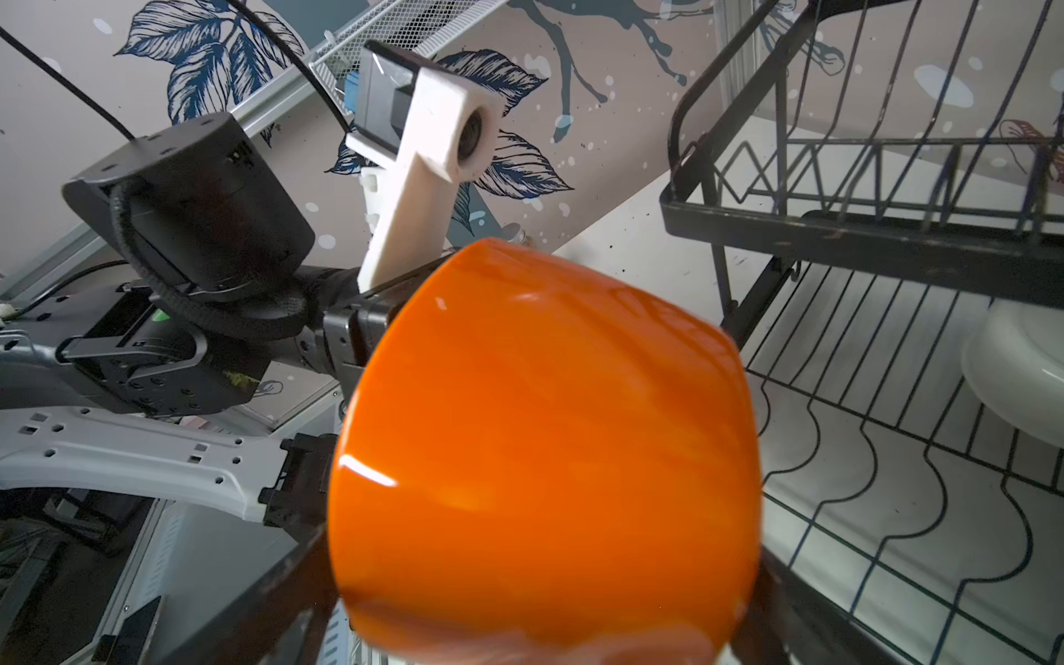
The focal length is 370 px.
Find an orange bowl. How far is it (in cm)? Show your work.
Pixel: (545, 486)
Endpoints: (336, 450), (757, 454)
Size in pixels = √((757 - 336)² + (454 - 450)²) = 421 px
Real size ≈ 7.8 cm
Distance = focal length × real size / size in pixels = 370 × 7.8 / 421 = 6.9 cm
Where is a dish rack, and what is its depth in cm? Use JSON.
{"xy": [914, 495], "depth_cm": 25.1}
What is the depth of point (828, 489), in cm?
27.4
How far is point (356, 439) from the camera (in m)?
0.07
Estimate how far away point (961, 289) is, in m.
0.12
